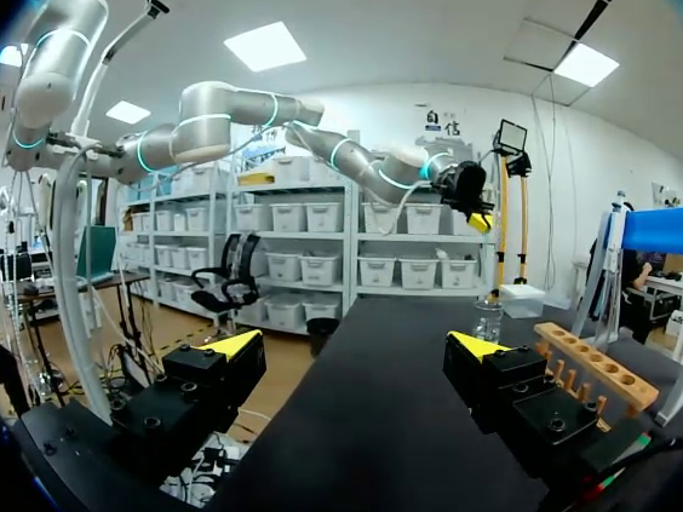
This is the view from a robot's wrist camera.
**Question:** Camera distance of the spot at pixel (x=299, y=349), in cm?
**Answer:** That's 201.2 centimeters.

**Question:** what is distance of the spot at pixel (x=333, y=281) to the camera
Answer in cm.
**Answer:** 203.0 centimeters.

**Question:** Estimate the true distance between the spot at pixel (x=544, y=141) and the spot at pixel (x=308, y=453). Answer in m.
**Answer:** Looks like 3.153 meters.

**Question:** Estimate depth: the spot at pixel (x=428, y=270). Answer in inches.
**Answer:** 71.4 inches from the camera.

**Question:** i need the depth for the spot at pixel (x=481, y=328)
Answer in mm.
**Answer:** Estimated at 411 millimeters.

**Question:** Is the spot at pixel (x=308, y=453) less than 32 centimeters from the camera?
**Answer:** Yes.

